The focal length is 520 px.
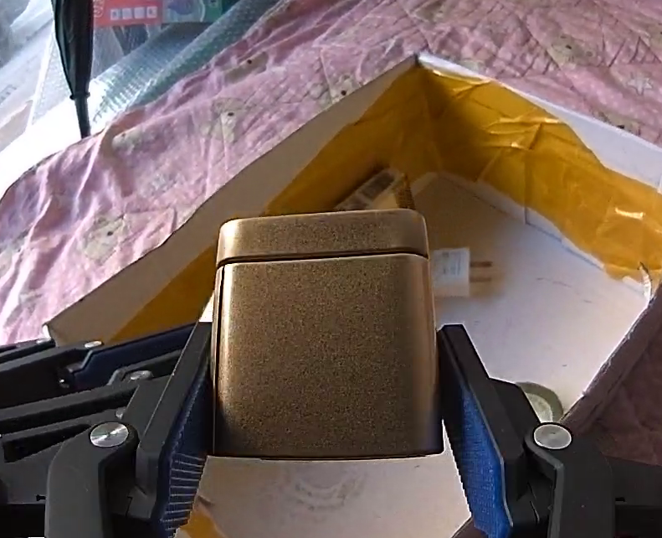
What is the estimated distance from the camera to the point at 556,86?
0.450 meters

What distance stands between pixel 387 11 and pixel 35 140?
535mm

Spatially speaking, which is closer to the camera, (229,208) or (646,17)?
(229,208)

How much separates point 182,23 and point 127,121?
27.7cm

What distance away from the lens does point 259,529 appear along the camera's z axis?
11.23 inches

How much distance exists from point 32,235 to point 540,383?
0.511 m

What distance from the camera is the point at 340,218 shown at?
10.8 centimetres

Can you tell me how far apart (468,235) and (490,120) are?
92 mm

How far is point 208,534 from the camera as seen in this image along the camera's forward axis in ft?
0.841

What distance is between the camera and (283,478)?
11.94 inches

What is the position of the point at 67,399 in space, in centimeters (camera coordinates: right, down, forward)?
(-7.8, 4.1, 13.7)

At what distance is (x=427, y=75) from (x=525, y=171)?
0.096 m

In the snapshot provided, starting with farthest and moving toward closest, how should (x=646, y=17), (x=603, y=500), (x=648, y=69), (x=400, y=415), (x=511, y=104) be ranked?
(x=646, y=17) > (x=648, y=69) > (x=511, y=104) > (x=400, y=415) > (x=603, y=500)

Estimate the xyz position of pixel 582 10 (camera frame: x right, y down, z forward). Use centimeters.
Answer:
(30.3, -29.7, 50.4)

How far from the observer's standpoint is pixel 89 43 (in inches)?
24.36

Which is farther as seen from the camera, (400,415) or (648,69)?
(648,69)

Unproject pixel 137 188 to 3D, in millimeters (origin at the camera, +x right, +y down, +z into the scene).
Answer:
(-204, -81, 512)

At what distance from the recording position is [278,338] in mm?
101

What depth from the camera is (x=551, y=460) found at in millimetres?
73

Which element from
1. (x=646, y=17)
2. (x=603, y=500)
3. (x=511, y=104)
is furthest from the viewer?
(x=646, y=17)

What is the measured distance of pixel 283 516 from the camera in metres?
0.287

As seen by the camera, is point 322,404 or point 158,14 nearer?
point 322,404

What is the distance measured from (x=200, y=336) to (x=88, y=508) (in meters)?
0.054
